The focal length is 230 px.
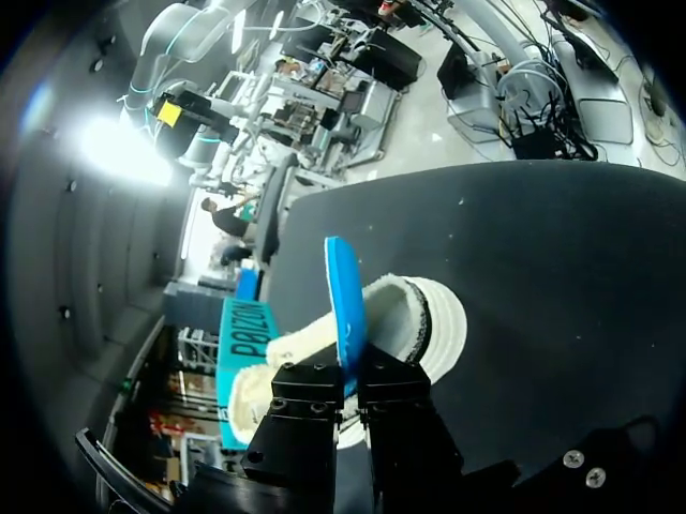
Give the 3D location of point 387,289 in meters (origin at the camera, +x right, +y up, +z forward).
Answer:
(0.023, -0.016, 0.138)

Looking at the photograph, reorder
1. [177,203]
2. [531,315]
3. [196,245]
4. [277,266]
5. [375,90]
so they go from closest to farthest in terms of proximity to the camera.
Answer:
[531,315], [277,266], [375,90], [177,203], [196,245]

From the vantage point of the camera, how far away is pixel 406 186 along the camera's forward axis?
227 millimetres

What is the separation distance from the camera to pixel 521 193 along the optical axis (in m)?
0.114

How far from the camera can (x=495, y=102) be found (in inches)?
21.70

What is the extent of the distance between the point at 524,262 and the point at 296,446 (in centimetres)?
14.7

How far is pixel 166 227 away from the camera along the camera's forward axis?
3928mm

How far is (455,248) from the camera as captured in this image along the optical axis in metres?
0.160

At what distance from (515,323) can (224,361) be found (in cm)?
45.4

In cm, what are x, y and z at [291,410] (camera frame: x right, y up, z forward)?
(-2.1, -5.2, 6.7)

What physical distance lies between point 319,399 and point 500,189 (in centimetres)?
16.8

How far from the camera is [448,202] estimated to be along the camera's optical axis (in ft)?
0.567

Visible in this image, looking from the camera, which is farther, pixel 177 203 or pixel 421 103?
pixel 177 203

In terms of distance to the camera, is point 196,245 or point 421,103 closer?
point 421,103

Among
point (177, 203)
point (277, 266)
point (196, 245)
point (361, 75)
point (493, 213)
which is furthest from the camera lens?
point (196, 245)

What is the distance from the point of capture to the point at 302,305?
1.412 feet

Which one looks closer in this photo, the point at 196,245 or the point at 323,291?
the point at 323,291

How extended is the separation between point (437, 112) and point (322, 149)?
6.794 feet

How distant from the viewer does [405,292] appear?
0.131 metres

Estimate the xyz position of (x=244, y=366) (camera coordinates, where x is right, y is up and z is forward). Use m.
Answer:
(-0.203, -0.198, 0.371)

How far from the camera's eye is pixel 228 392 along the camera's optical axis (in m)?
0.350

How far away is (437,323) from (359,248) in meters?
0.175

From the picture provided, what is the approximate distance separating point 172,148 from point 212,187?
1.281 metres
